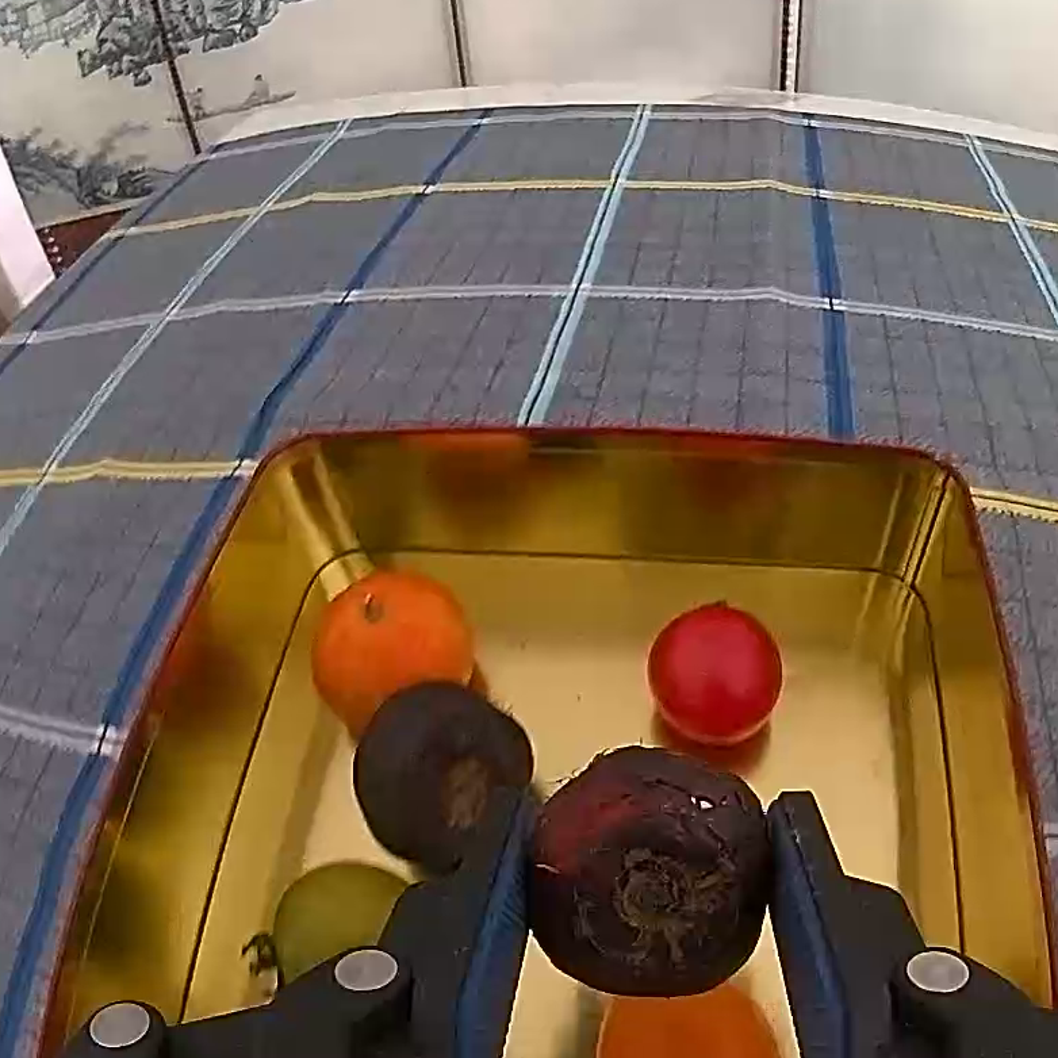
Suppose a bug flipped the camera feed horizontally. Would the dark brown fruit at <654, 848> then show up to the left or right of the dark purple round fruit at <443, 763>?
left

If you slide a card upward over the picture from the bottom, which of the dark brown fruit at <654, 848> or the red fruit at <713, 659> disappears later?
the red fruit

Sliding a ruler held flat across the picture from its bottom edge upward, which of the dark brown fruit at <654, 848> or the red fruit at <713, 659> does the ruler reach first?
the dark brown fruit

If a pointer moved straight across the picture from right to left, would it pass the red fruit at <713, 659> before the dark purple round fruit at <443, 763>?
yes

